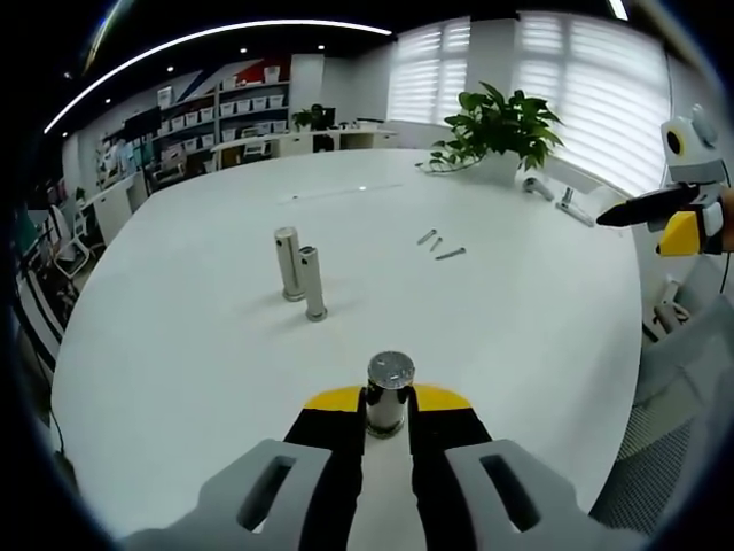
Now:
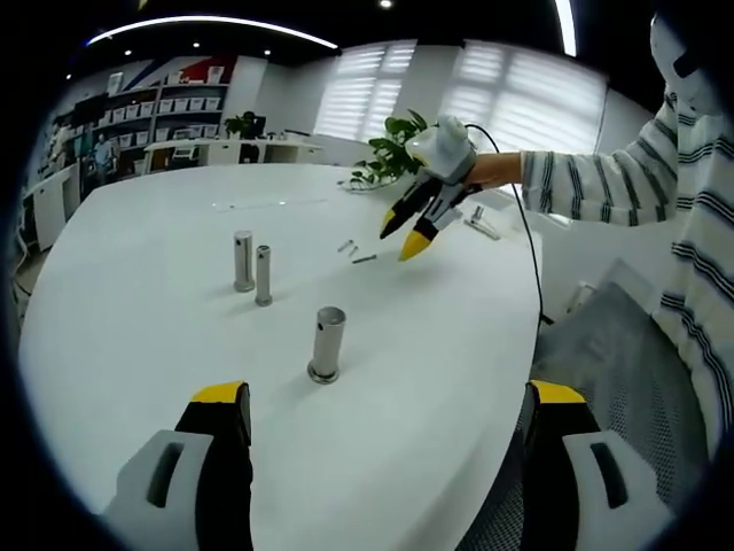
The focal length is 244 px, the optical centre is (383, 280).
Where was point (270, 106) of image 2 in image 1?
[336, 97]
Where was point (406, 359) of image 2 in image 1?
[496, 400]
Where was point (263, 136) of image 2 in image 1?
[335, 126]
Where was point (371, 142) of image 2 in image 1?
[447, 121]
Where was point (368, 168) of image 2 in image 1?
[448, 147]
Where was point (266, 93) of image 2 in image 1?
[330, 85]
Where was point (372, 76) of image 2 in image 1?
[434, 58]
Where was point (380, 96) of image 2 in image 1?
[448, 78]
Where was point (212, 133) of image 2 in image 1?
[282, 128]
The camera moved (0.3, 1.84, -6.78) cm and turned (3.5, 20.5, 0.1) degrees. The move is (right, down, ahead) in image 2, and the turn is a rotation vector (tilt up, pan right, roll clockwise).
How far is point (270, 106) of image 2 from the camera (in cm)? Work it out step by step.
In image 1: (336, 97)
Lens distortion: too large to triangulate
Depth by eye ≈ 359.4 cm
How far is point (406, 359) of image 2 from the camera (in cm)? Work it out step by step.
In image 1: (496, 400)
Lens distortion: too large to triangulate
Depth by eye ≈ 22.9 cm
